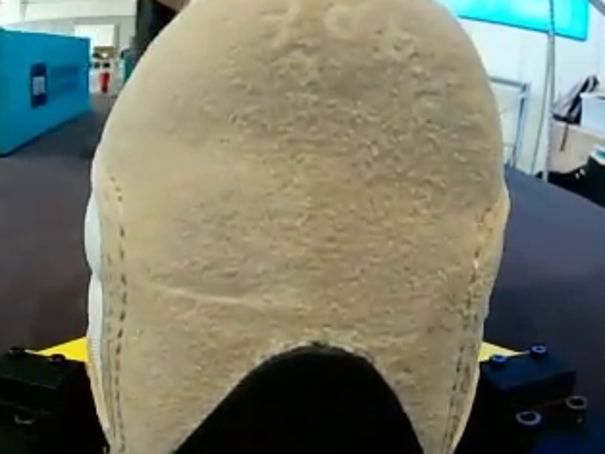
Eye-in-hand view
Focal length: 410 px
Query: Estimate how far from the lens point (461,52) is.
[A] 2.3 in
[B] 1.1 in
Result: [A]
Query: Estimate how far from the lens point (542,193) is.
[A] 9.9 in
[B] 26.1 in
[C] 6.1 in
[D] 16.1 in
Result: [D]
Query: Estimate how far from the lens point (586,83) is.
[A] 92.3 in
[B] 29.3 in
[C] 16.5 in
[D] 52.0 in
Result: [A]
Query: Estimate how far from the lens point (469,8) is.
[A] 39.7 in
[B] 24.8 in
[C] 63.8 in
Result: [C]
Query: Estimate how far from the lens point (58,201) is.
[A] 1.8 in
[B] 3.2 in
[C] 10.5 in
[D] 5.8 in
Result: [C]
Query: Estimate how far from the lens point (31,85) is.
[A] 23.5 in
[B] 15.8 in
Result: [B]
